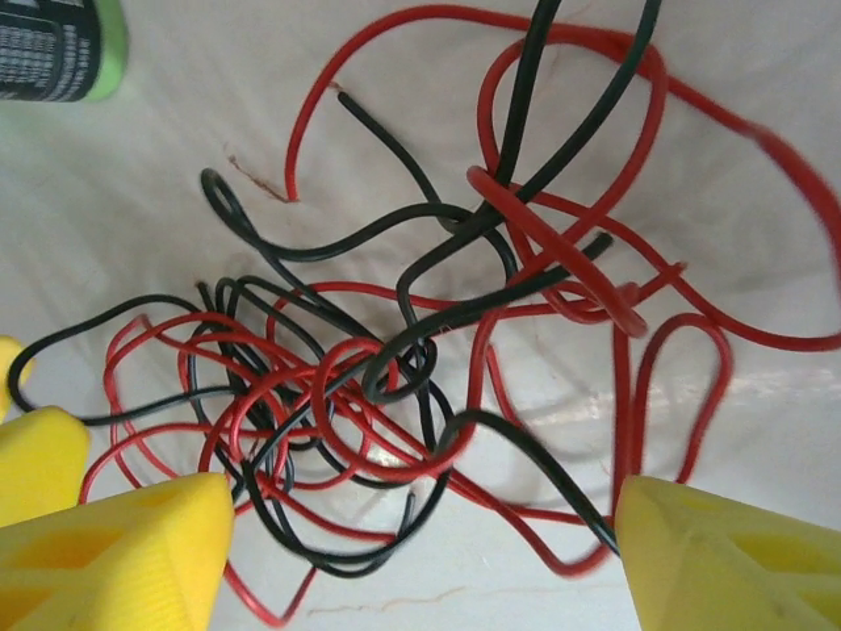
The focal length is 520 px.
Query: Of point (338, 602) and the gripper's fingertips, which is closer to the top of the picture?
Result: the gripper's fingertips
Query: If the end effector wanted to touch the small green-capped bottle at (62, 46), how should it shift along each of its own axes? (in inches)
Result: left 4.7 inches, up 3.0 inches, forward 4.8 inches
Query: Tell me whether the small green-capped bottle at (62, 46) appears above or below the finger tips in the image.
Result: above
